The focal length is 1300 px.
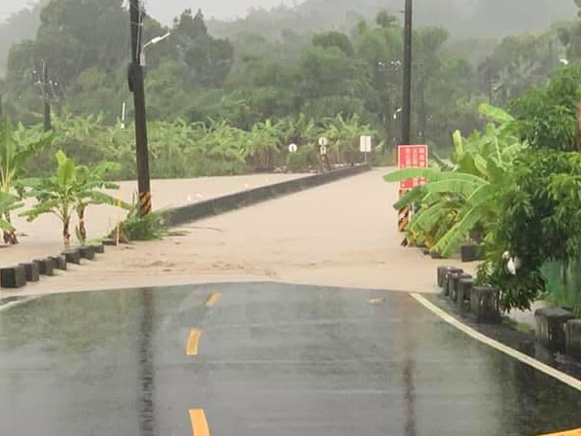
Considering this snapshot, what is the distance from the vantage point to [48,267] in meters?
26.0

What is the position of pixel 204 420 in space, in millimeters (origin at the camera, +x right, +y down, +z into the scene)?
(-669, 1583, 10191)

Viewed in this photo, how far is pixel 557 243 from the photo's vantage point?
51.7 ft

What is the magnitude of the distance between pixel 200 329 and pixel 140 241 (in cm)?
1945

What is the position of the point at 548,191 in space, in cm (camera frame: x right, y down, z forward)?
(287, -30, 1462)

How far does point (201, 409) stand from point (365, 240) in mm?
25818

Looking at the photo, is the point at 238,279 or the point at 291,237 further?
the point at 291,237

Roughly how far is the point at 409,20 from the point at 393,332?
3510cm

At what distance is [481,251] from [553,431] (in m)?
13.2

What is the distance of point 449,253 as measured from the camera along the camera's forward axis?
24.1 m

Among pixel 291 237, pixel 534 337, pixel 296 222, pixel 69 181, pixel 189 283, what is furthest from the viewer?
pixel 296 222

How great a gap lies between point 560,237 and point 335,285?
862 cm

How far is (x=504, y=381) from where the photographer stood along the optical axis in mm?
12245

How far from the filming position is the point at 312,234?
3962 cm

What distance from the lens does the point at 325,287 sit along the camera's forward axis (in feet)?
76.5

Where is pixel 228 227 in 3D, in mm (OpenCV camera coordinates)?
(-2046, 304, 42787)

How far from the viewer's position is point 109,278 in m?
25.9

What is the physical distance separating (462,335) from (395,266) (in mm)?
12058

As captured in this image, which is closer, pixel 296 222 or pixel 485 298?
pixel 485 298

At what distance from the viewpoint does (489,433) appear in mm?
9619

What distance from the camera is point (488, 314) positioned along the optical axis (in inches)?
711

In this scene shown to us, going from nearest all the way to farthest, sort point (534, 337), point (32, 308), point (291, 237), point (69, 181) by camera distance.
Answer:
point (534, 337) < point (32, 308) < point (69, 181) < point (291, 237)

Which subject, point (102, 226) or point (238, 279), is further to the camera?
point (102, 226)
